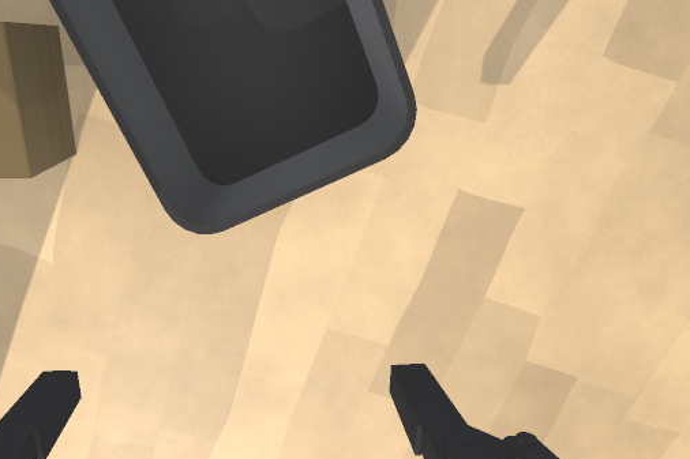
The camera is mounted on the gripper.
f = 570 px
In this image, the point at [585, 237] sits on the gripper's right.
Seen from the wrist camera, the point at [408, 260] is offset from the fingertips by 7.1 centimetres right.
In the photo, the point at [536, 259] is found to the right of the gripper.
